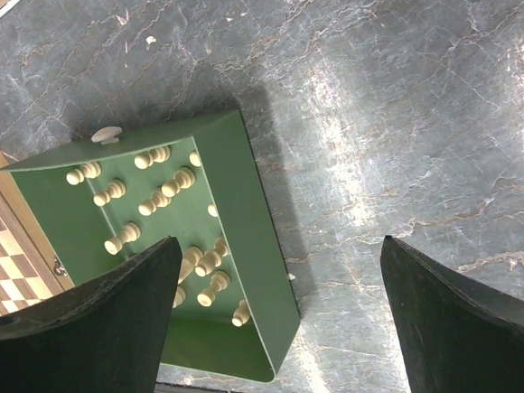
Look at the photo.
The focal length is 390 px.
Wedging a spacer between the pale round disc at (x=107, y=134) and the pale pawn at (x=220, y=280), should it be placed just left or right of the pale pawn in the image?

left

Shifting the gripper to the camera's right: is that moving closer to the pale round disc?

no

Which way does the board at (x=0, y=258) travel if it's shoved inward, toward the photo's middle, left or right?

right

